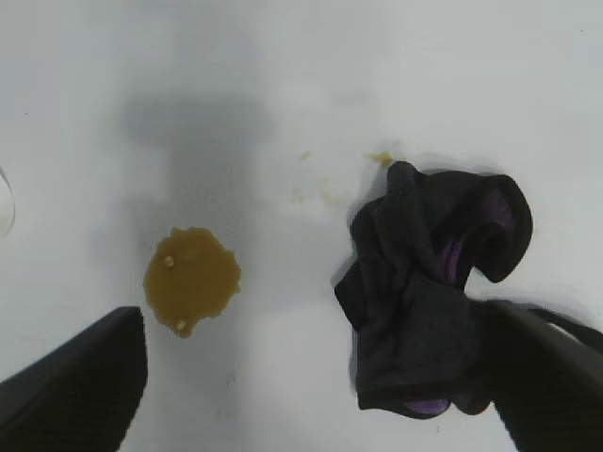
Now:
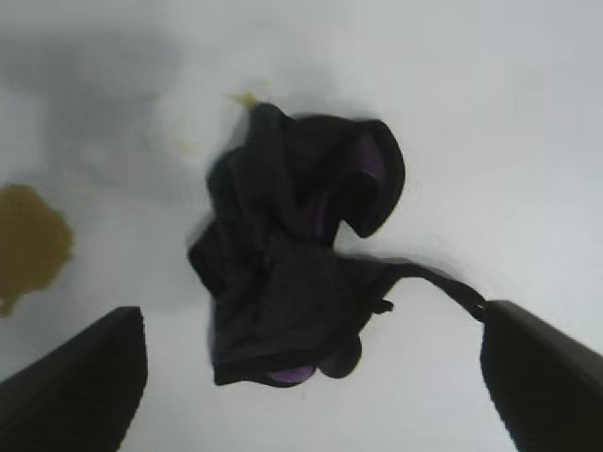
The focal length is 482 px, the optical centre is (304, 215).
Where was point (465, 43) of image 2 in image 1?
[591, 105]
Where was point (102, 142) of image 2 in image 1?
[265, 197]
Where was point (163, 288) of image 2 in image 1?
[311, 320]
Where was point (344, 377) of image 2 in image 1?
[478, 414]
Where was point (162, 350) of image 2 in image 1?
[309, 375]
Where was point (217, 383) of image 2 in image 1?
[360, 407]
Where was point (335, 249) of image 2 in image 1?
[467, 292]
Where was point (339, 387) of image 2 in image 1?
[473, 424]
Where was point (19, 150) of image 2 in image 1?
[201, 203]
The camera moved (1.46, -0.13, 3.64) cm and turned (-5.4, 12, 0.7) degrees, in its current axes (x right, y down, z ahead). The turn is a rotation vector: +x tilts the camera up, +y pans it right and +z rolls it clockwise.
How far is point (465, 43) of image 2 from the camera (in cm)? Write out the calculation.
In image 1: (591, 105)
Lens distortion: small
With the camera's turn undone = (591, 105) rotated by (5.4, -12, -0.7) degrees = (471, 66)
Disparity in y = 66 - 43 = 23 px
Pixels from centre = 66 - 215 = -149 px
Depth = (focal length × move down - pixels from centre × move ahead) / disparity = (482 × (-0.13) - (-149) × 3.64) / 23 = (-62.66 - (-542.36)) / 23 = 479.7 / 23 = 20.9 cm
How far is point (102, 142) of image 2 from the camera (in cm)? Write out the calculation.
In image 1: (265, 197)
Lens distortion: small
With the camera's turn undone = (265, 197) rotated by (5.4, -12, -0.7) degrees = (159, 151)
Disparity in x = 159 - 102 = 57 px
Pixels from centre = 159 - 304 = -145 px
Depth = (focal length × move right - pixels from centre × move ahead) / disparity = (482 × 1.46 - (-145) × 3.64) / 57 = (703.72 - (-527.8)) / 57 = 1231.52 / 57 = 21.6 cm
